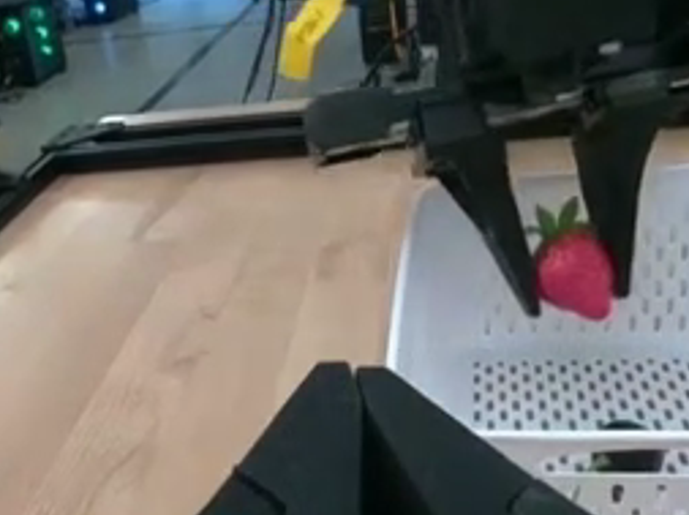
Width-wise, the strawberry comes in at 2.6 centimeters.
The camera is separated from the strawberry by 33.1 centimeters.
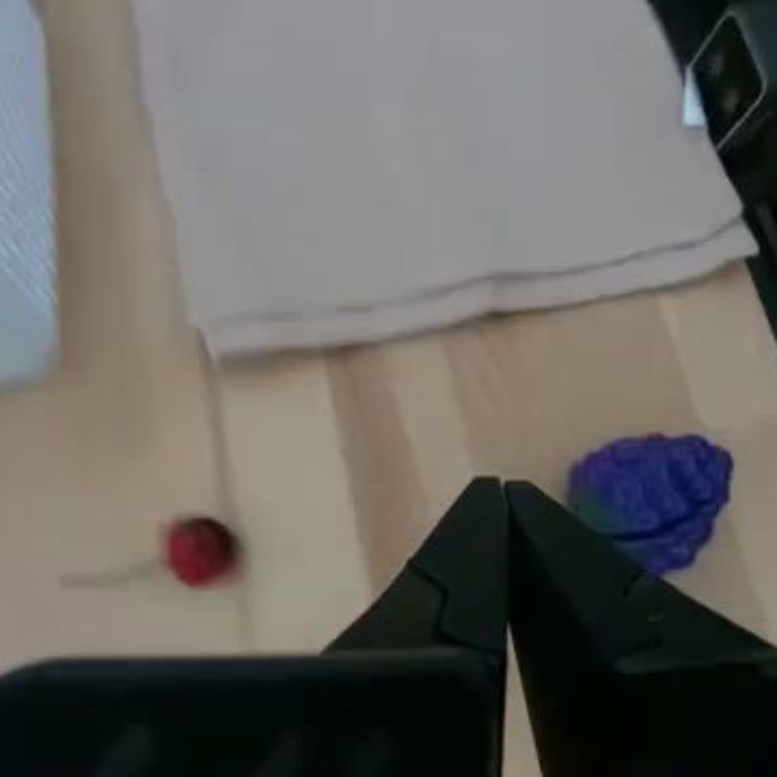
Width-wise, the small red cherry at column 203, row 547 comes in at 2.3 centimeters.
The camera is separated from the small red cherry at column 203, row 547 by 23.4 centimeters.
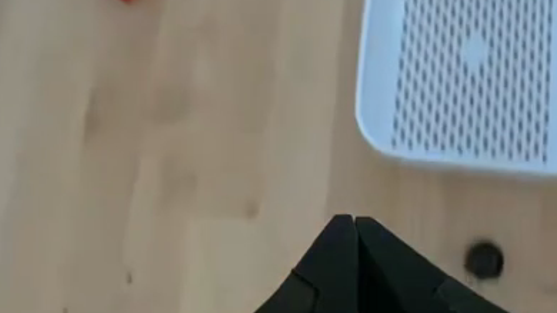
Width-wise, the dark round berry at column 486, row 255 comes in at 2.2 centimeters.
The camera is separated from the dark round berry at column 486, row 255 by 28.4 centimeters.
